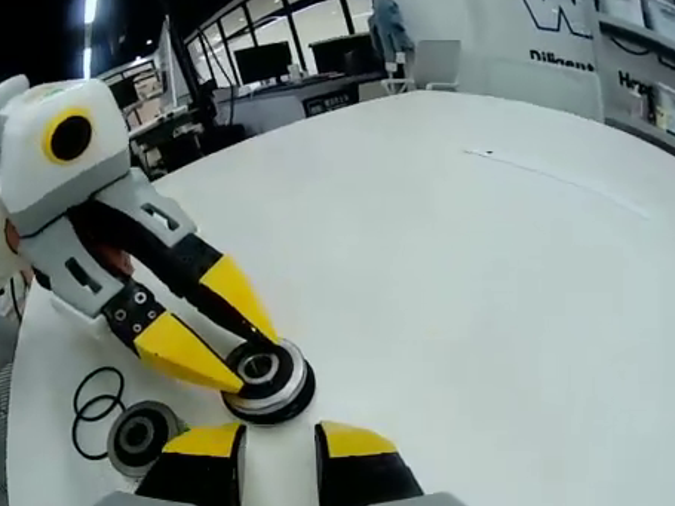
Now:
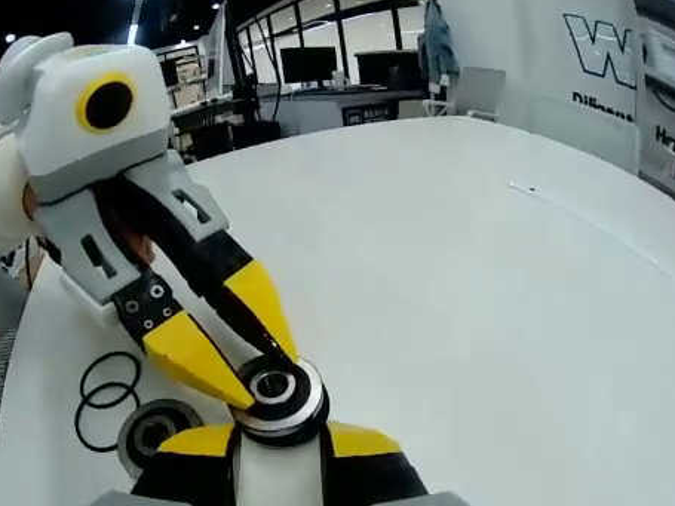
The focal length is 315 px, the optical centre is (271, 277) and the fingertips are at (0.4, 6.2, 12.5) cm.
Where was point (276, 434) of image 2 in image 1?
[265, 411]
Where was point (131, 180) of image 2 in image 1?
[102, 201]
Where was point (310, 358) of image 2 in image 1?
[290, 338]
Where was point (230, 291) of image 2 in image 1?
[207, 288]
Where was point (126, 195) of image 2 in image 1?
[100, 216]
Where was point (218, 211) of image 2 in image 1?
[186, 217]
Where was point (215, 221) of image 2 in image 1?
[184, 227]
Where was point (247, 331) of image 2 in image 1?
[227, 321]
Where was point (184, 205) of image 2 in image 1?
[154, 217]
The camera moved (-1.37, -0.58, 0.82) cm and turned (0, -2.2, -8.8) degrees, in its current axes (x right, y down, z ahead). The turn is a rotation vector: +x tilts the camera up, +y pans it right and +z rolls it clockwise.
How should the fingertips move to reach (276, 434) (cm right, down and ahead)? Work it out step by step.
In image 1: (265, 411)
Lens distortion: too large to triangulate
Depth ≈ 11.1 cm
Right of the camera ≈ 0.2 cm
Down from the camera ≈ 6.0 cm
From the fingertips = (right, down, depth) − fingertips = (0.2, 6.0, 11.1) − (0.4, 6.2, 12.5) = (-0.2, -0.2, -1.4) cm
If I closed now, would that point be between the fingertips? yes
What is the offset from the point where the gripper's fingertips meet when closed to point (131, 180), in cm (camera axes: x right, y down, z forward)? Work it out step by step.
In image 1: (102, 201)
Lens distortion: too large to triangulate
Depth ≈ 14.1 cm
Right of the camera ≈ -7.0 cm
Down from the camera ≈ -4.9 cm
From the fingertips = (right, down, depth) − fingertips = (-7.0, -4.9, 14.1) − (0.4, 6.2, 12.5) = (-7.4, -11.1, 1.6) cm
If I closed now, would that point be between the fingertips? no
